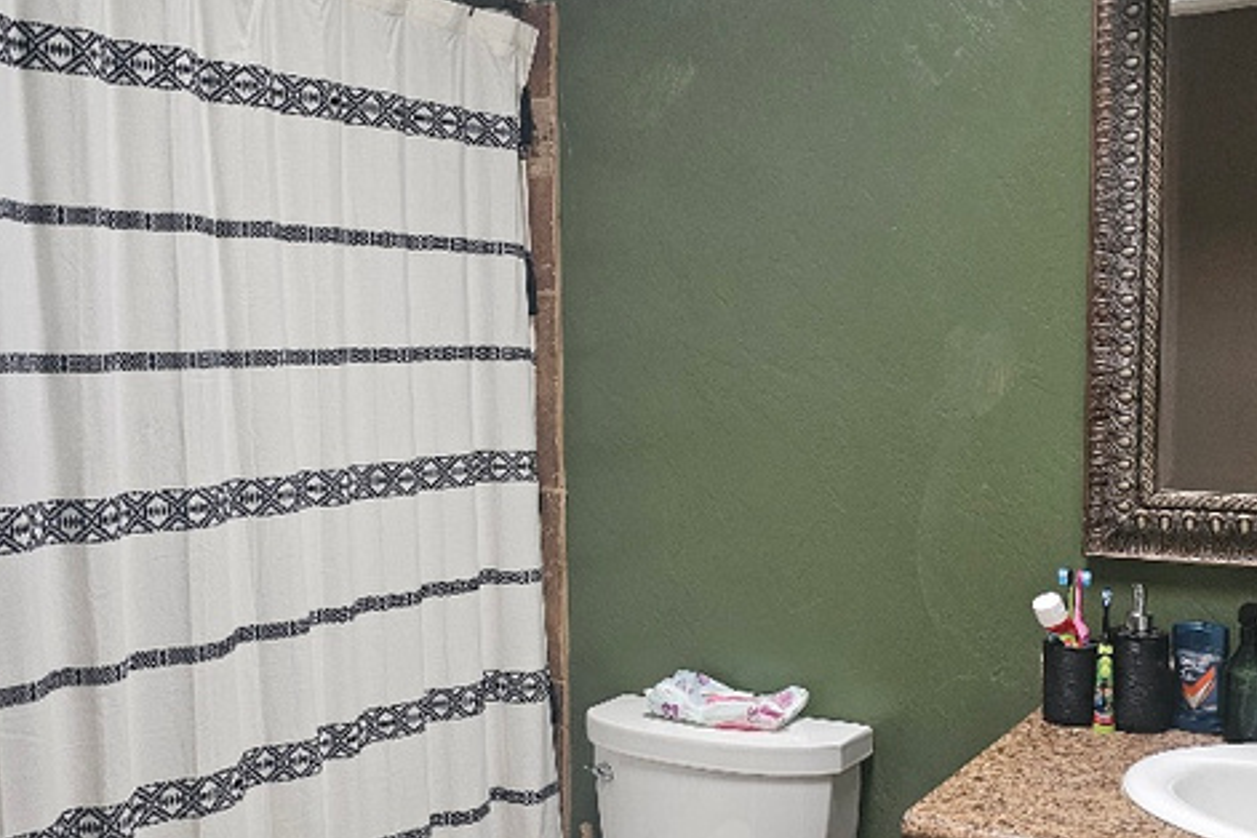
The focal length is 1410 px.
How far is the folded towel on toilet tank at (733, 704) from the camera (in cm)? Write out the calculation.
Edge pixels: (645, 692), (802, 715)
Real size parallel to the image plane ≈ 25.9 cm
Apparent size = √((802 − 645)² + (715 − 692)²) = 159 px
Depth = focal length × real size / apparent size = 1410 × 25.9 / 159 = 229.7 cm
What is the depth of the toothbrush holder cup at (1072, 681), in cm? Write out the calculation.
Edge pixels: (1057, 636), (1056, 726)
Real size parallel to the image plane ≈ 12.3 cm
Apparent size = √((1057 − 1056)² + (726 − 636)²) = 90 px
Depth = focal length × real size / apparent size = 1410 × 12.3 / 90 = 192.7 cm
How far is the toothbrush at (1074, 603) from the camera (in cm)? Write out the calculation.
Edge pixels: (1076, 570), (1076, 646)
Real size parallel to the image plane ≈ 11.0 cm
Apparent size = 646 − 570 = 76 px
Depth = focal length × real size / apparent size = 1410 × 11.0 / 76 = 204.1 cm
